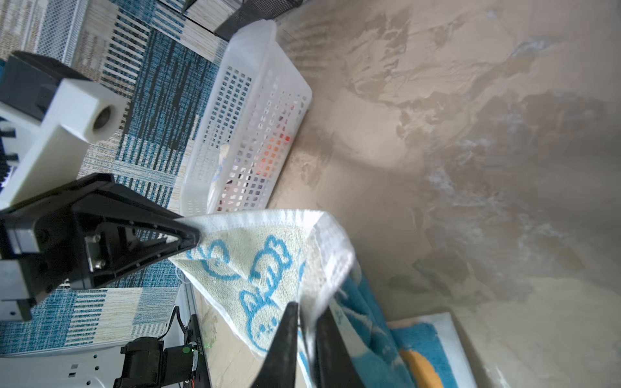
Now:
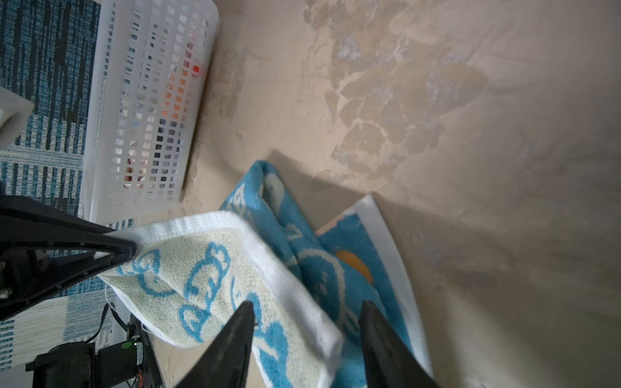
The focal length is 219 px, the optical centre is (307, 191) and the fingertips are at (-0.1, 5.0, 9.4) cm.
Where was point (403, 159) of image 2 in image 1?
[488, 300]
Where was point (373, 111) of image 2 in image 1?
[460, 243]
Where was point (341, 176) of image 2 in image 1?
[422, 288]
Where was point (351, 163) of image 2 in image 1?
[432, 280]
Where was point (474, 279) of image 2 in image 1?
out of view
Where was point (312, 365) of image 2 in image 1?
out of view
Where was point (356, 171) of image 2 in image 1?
[438, 290]
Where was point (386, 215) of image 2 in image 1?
[465, 344]
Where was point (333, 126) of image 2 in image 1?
[417, 239]
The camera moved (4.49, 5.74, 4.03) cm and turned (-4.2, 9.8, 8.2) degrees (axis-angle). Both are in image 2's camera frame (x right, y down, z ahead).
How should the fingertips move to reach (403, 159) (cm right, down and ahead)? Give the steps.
Same point in image 1: (488, 300)
Lens distortion: small, but non-square pixels can throw off triangulation
Depth ≈ 12.7 cm
Right of the camera ≈ 5.6 cm
Down from the camera ≈ -1.7 cm
Offset = (right, down, depth) - fingertips = (5.6, -1.7, 12.7) - (-0.1, 5.0, 9.4) = (5.7, -6.7, 3.3) cm
Would the fingertips close on that exact spot? no
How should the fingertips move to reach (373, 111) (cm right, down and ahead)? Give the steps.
Same point in image 1: (460, 243)
Lens distortion: small, but non-square pixels can throw off triangulation
Depth ≈ 14.1 cm
Right of the camera ≈ 4.3 cm
Down from the camera ≈ -4.8 cm
Offset = (right, down, depth) - fingertips = (4.3, -4.8, 14.1) - (-0.1, 5.0, 9.4) = (4.4, -9.8, 4.7) cm
Would the fingertips close on that exact spot? no
